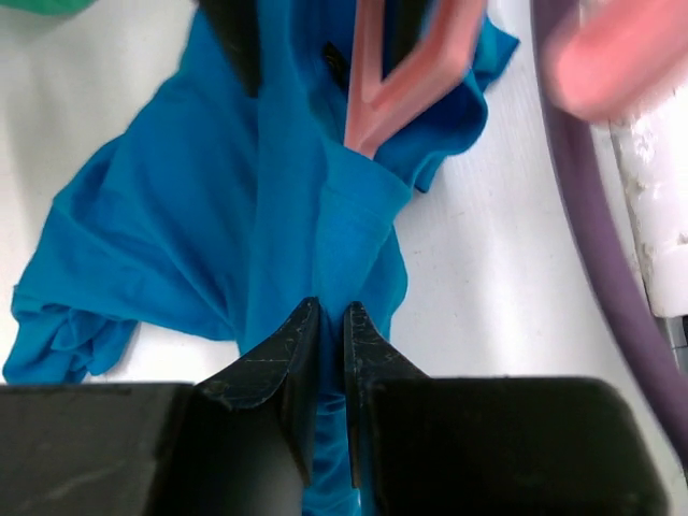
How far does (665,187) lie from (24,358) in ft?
1.580

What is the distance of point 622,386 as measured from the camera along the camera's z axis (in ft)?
0.930

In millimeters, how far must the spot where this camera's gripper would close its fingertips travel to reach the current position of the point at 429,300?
171

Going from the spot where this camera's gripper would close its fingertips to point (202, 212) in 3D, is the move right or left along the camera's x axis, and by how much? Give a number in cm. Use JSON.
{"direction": "left", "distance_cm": 9.7}

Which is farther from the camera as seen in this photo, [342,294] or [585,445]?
[342,294]

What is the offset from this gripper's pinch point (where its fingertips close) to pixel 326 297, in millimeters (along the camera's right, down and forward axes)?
(-1, -6, -14)

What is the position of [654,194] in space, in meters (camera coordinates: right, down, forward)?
(0.204, -0.046, 0.276)

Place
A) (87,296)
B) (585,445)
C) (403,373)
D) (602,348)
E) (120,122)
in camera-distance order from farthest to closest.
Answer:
(120,122) > (87,296) > (602,348) > (403,373) > (585,445)

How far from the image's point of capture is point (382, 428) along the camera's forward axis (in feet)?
0.103

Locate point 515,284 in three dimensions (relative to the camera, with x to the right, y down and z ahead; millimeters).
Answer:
(119, 14, 296)

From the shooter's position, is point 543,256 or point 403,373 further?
point 543,256

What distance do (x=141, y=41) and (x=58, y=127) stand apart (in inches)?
4.19

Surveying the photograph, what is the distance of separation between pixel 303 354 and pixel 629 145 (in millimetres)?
288

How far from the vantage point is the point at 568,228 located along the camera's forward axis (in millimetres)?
288

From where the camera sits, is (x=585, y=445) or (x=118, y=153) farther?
(x=118, y=153)

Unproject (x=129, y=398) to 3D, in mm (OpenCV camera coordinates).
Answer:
(-17, 11, 33)

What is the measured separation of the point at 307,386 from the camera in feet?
0.304

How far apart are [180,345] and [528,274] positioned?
277 millimetres

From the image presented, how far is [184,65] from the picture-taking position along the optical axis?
0.308 metres

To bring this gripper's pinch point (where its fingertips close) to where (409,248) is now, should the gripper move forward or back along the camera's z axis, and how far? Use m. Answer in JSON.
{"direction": "forward", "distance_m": 0.160}

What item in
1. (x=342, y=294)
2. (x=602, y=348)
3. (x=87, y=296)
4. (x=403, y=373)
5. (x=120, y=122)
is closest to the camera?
(x=403, y=373)

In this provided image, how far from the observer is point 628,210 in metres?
0.280

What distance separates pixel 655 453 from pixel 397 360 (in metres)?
0.294

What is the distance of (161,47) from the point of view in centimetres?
34.5

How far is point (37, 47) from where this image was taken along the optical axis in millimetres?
369

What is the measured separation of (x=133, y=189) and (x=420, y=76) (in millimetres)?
257

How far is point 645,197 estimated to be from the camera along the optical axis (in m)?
0.277
